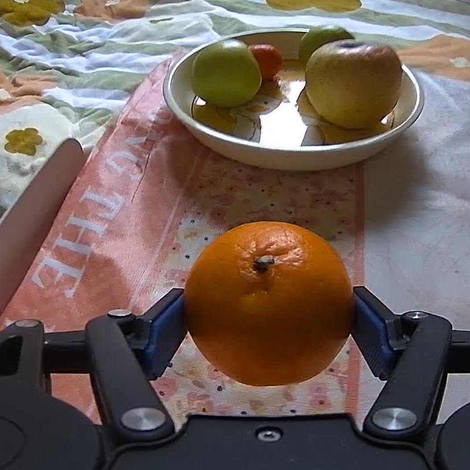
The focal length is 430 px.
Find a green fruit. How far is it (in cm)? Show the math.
Location: (225, 77)
Edge pixels: (190, 83), (258, 65)
Span in pixels = √((258 − 190)² + (83 − 65)²) = 70 px
Real span ≈ 5.4 cm
Depth = focal length × real span ÷ span in pixels = 430 × 5.4 ÷ 70 = 33.2 cm
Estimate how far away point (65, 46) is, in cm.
93.2
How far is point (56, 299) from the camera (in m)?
0.204
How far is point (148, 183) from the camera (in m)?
0.283
